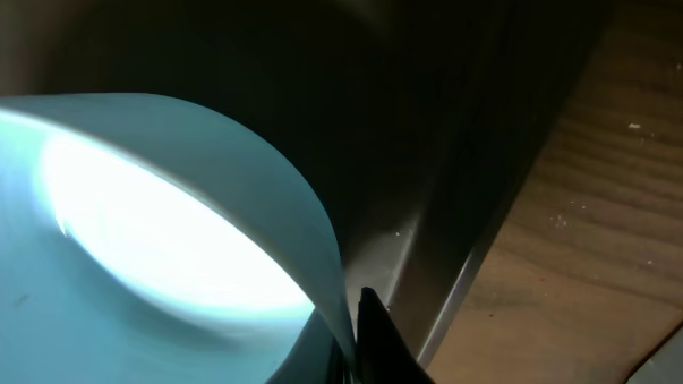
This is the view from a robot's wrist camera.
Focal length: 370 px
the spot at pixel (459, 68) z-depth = 3.3in.
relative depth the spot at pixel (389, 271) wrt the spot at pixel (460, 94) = 1.1in.
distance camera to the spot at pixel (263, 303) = 5.1in.
